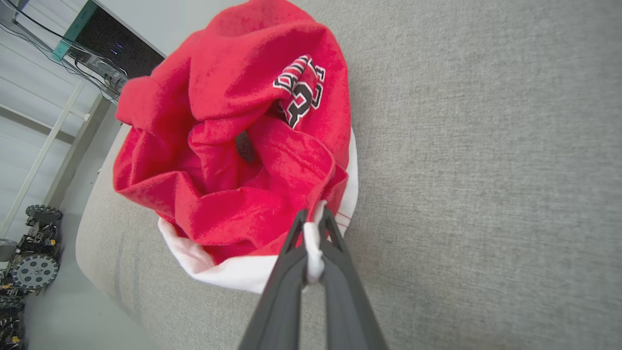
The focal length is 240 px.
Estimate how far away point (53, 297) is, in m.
1.307
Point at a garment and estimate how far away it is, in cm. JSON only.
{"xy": [251, 78], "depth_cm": 12.6}
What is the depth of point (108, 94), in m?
1.530
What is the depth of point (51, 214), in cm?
154.0
